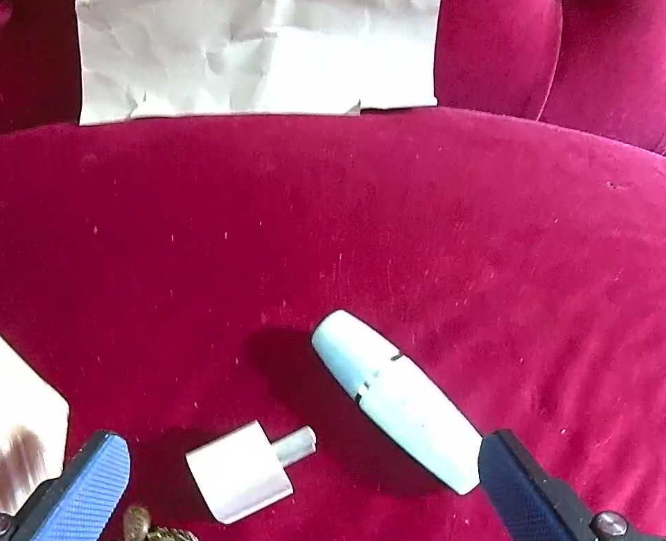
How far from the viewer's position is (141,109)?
319 mm

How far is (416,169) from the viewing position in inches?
10.82

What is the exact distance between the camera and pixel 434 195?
25.9 cm

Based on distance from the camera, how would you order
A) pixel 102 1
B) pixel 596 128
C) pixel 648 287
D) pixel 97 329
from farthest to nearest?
pixel 596 128
pixel 102 1
pixel 648 287
pixel 97 329

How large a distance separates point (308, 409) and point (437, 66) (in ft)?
0.993

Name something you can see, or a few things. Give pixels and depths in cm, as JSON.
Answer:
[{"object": "sofa", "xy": [383, 244], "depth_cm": 22.9}]

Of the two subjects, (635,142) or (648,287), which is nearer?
(648,287)

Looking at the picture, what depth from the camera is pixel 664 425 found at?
167 millimetres

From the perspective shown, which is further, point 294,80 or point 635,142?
point 635,142

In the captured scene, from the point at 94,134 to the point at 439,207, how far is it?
11.01 inches

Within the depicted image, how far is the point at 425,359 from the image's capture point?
18.7 cm

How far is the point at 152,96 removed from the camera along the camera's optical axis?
1.050ft

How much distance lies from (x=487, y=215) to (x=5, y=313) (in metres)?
0.291

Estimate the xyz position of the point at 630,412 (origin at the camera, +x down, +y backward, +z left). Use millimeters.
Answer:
(68, -172, -155)

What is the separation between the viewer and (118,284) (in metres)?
0.205

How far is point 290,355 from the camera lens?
0.185 meters

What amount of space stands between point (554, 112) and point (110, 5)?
414mm

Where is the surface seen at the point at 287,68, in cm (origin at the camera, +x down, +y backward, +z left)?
(-16.5, -31.9, 3.5)
